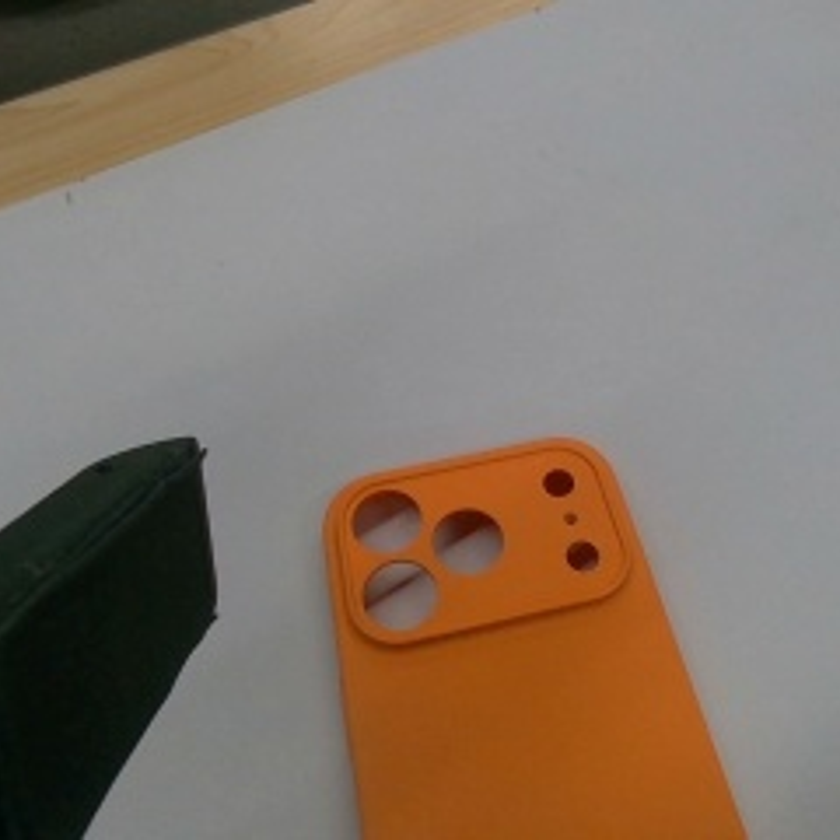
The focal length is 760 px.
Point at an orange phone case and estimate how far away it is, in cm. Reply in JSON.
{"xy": [530, 726], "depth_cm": 16.3}
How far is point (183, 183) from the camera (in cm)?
27.1
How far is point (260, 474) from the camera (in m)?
0.208
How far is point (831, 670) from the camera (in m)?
0.180
